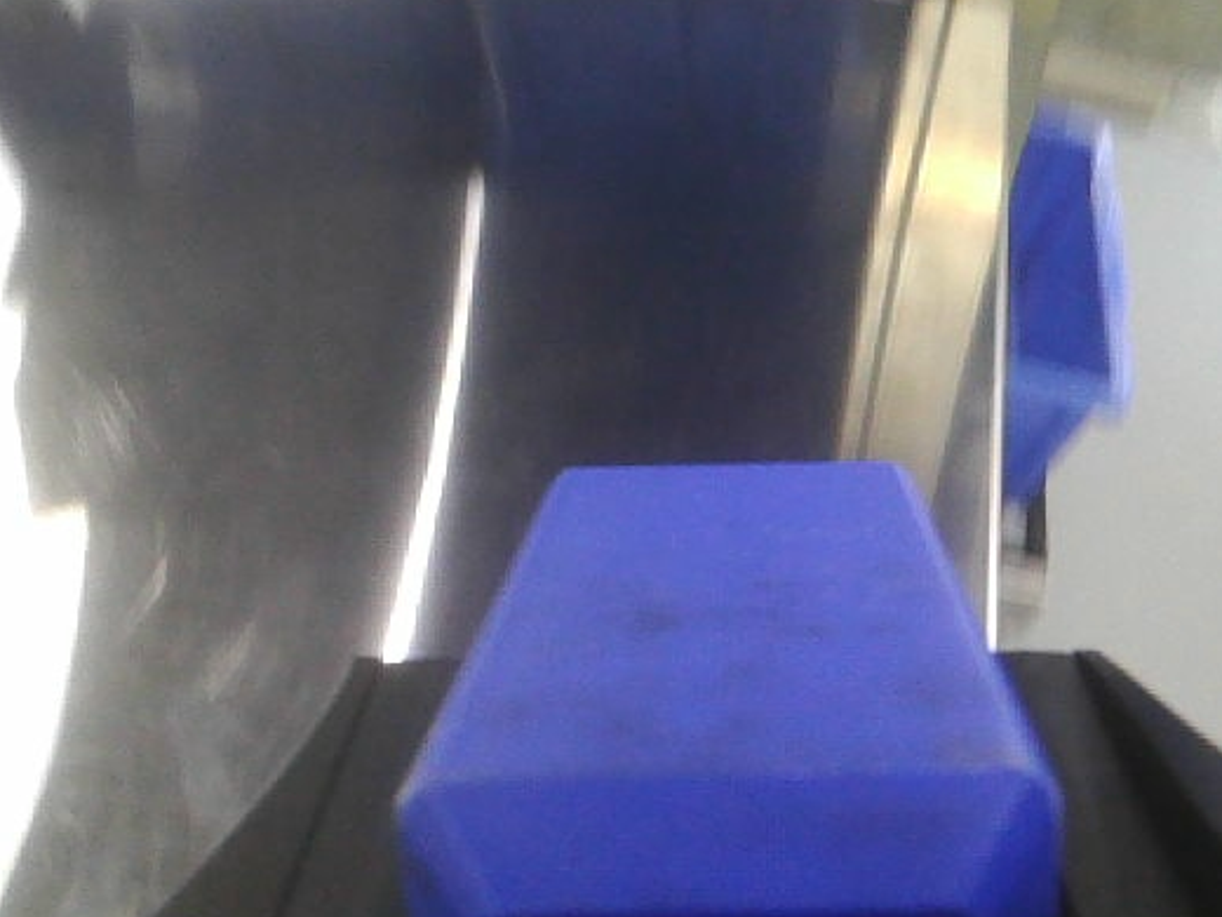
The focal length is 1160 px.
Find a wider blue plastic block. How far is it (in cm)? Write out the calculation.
Location: (732, 774)
Opposite edges: (428, 741), (1035, 741)
Size in the image = 1035 − 428 = 607 px
True size ≈ 3.8 cm
Distance from the camera = focal length × true size / size in the image = 1160 × 3.8 / 607 = 7.3 cm
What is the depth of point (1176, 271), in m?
1.42
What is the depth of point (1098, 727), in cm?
9.9
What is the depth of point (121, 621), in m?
0.30
